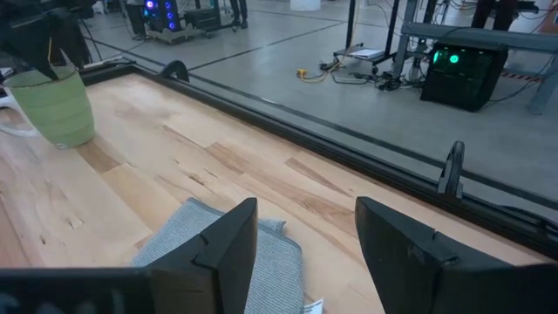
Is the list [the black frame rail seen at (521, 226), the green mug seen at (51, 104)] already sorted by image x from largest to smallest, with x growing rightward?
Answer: yes
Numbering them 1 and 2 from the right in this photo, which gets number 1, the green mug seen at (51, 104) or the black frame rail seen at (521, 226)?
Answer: the black frame rail
